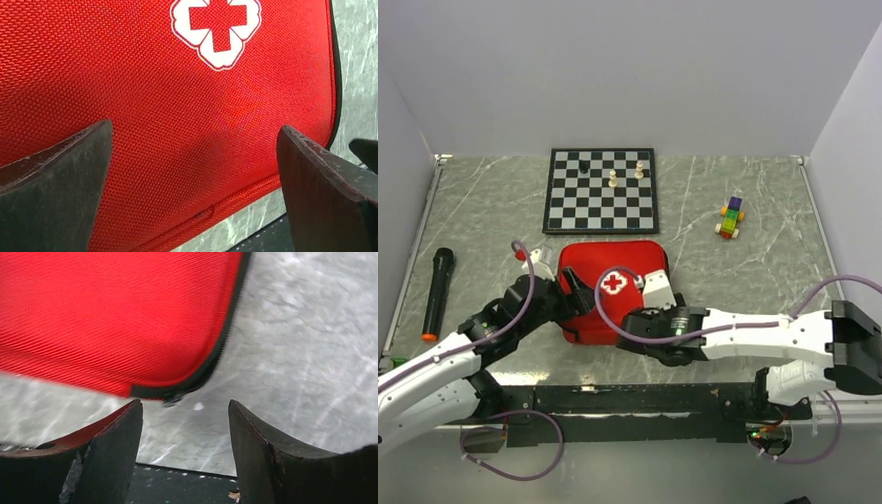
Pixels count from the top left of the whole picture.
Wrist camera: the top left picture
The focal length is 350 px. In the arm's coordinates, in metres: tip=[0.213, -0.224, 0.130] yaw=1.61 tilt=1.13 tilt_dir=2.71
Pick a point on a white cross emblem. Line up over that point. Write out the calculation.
White cross emblem: pixel (216, 13)
Spot straight below the gripper: (160, 127)
Gap right in the picture: about 0.032 m
Gap up in the picture: about 0.062 m
Picture right, in the arm's axes = (cos(yaw), sin(yaw)) = (cos(1.61), sin(1.61)) = (-0.039, 0.999)
Picture up, in the arm's axes = (-sin(yaw), cos(yaw)) = (-0.999, -0.039)
Move = gap right * picture right + gap up * picture up = 0.032 * (-0.039, 0.999) + 0.062 * (-0.999, -0.039) = (-0.063, 0.030) m
Target = tip + move = (0.213, -0.224) + (-0.063, 0.030) = (0.150, -0.194) m
Distance to move = sqrt((-0.063)^2 + 0.030^2) = 0.070 m
Already lined up (within 0.02 m)? 0.070 >= 0.02, so no
